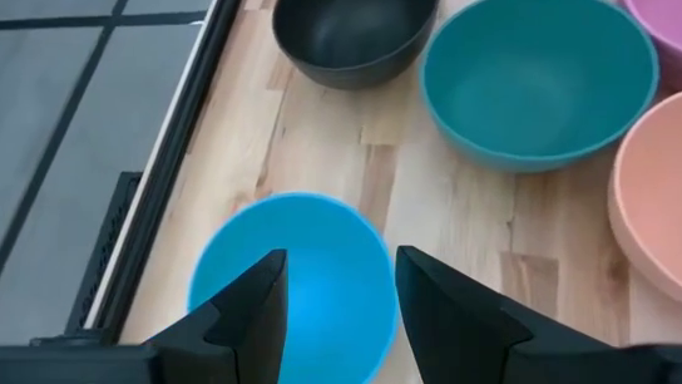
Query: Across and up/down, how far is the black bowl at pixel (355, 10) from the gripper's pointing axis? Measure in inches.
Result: It's 1.7 in right and 3.6 in up.
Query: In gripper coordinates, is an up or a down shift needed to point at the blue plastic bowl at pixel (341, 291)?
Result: Go down.
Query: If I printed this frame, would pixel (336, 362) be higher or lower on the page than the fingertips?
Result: Pixel (336, 362) is lower in the frame.
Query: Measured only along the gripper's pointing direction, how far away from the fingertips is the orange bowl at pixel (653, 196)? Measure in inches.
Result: 7.1 in or so.
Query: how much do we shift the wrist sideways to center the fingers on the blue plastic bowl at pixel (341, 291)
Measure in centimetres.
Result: About 2.1 cm right, I think.
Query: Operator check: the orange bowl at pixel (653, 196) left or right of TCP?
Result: Right!
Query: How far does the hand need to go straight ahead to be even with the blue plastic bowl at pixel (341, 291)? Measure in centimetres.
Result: It's 18.3 cm.
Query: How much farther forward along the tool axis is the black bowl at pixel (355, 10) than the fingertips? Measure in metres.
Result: Approx. 0.357 m.
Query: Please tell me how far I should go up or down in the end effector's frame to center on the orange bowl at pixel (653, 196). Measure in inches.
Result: Shift 1.8 in down.
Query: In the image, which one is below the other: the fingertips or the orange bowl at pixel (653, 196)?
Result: The fingertips appear below the orange bowl at pixel (653, 196) in the image.
